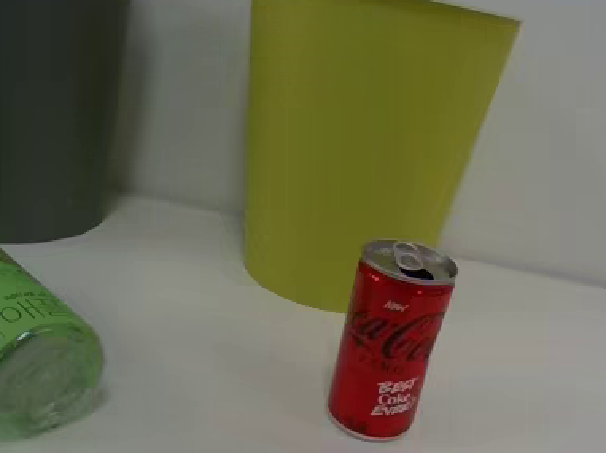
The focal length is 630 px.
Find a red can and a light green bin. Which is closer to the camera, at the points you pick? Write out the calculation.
Red can: pixel (388, 340), depth ≈ 32.2 cm
Light green bin: pixel (365, 145), depth ≈ 41.8 cm
Depths: 32.2 < 41.8
Closer to the camera: red can
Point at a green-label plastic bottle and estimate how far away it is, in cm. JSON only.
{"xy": [16, 344], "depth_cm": 27.6}
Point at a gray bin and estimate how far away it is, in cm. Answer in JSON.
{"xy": [38, 73], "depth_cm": 42.8}
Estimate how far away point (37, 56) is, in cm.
42.1
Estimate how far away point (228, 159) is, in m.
0.605
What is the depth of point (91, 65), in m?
0.454
